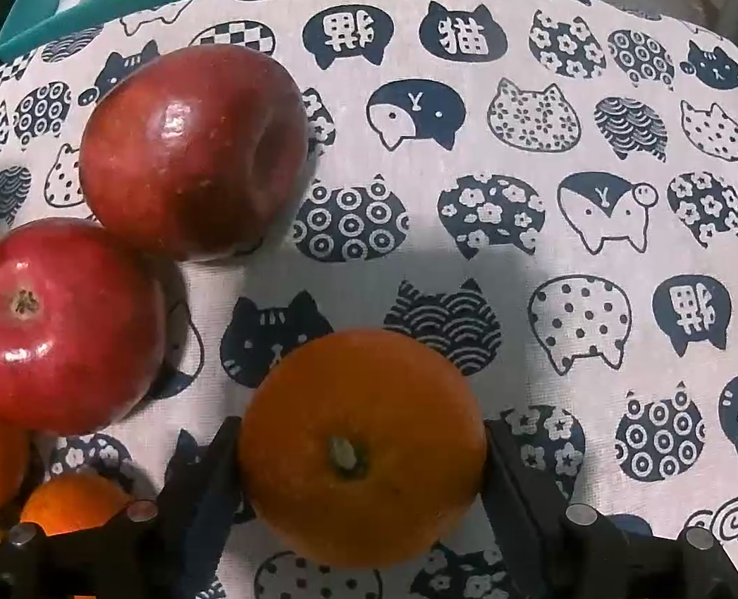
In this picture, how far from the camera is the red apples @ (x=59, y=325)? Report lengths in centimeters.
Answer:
Maybe 9.1 centimeters.
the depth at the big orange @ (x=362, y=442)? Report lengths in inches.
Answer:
It's about 3.4 inches away.
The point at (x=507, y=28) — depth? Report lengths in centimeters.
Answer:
Looks like 16.3 centimeters.
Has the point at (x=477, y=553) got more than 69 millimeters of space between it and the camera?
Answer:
yes
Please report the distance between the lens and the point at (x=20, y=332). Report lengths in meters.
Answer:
0.086 meters.
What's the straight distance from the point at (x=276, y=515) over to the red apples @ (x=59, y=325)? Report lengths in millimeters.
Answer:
~72 millimeters
